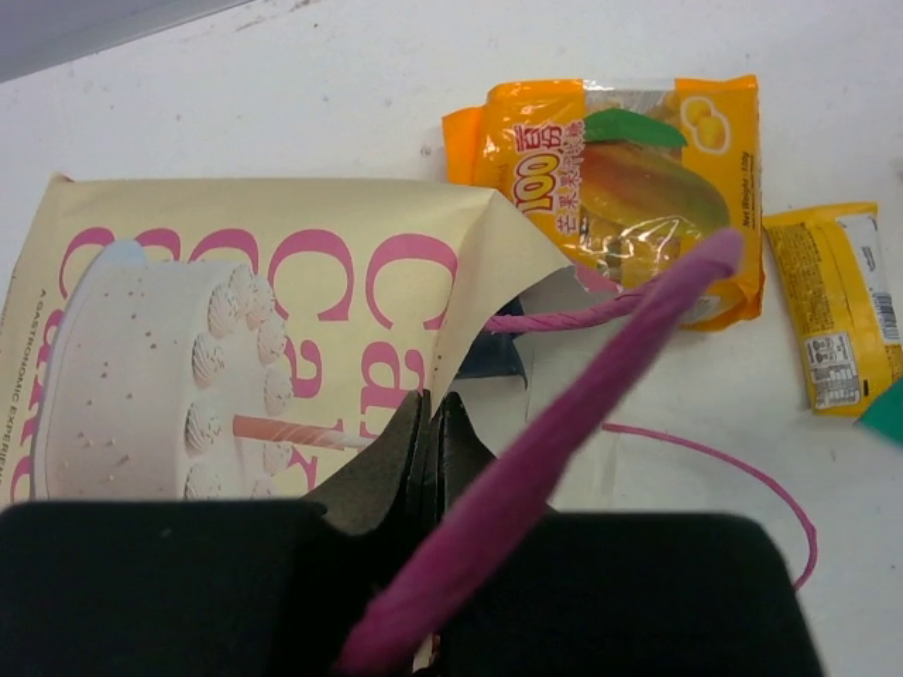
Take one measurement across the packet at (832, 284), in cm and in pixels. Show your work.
True span ≈ 13.2 cm
Edge pixels: (818, 206), (856, 415)
Span in the image = √((856 − 818)² + (415 − 206)²) = 212 px
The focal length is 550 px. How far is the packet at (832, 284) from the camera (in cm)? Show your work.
Depth = focal length × true span ÷ span in the image = 550 × 13.2 ÷ 212 = 34.2 cm
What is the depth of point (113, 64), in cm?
39.9
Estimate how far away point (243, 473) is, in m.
0.172
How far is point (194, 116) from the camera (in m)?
0.387
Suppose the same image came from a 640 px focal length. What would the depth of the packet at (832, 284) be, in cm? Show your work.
Depth = focal length × true span ÷ span in the image = 640 × 13.2 ÷ 212 = 39.8 cm
